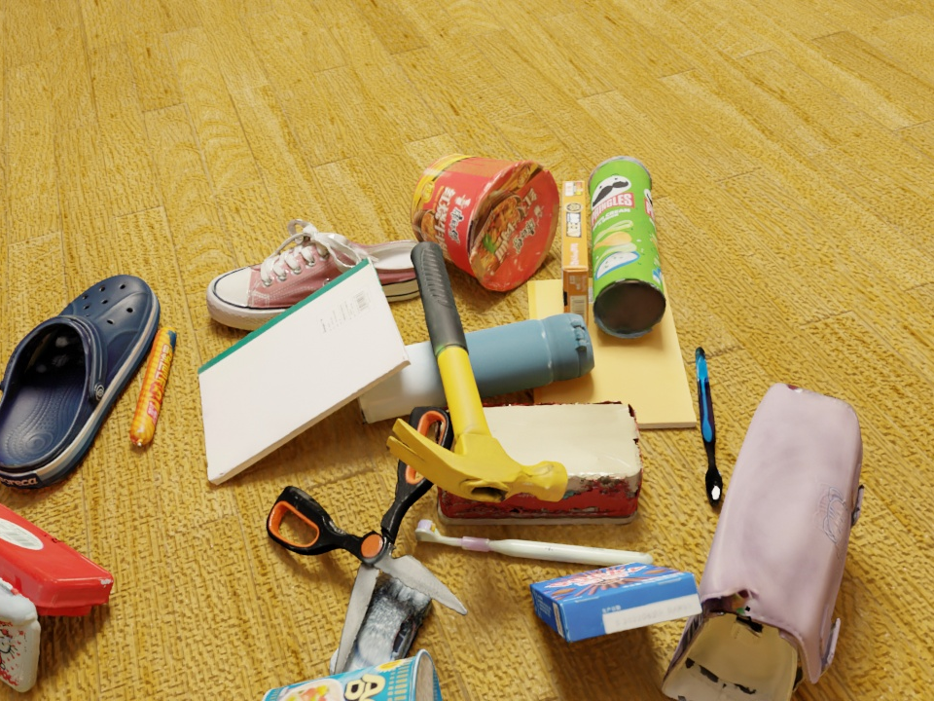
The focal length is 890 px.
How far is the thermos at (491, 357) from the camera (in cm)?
81.7
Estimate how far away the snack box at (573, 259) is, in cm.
91.2
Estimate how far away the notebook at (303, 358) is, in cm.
82.0
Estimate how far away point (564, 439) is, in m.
0.70
